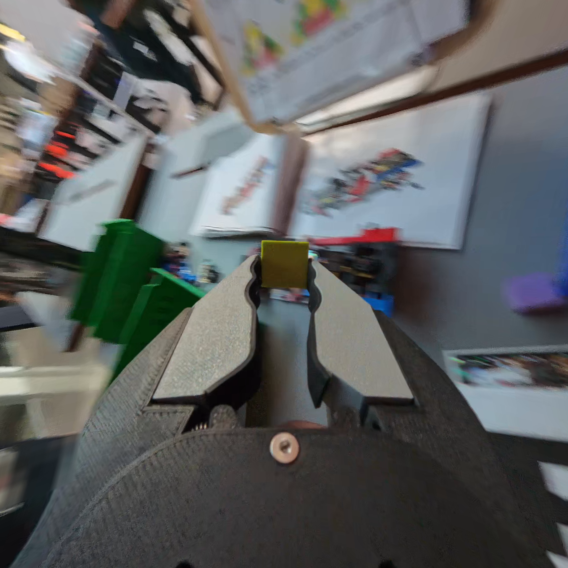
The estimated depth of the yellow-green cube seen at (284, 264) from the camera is 13.1 centimetres.
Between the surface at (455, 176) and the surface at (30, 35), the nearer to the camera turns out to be the surface at (455, 176).
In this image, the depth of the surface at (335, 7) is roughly 26.7 centimetres.
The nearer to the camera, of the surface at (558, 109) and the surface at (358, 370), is the surface at (358, 370).
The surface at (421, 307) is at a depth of 26.4 centimetres.
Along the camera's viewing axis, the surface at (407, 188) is 30.2 centimetres out.
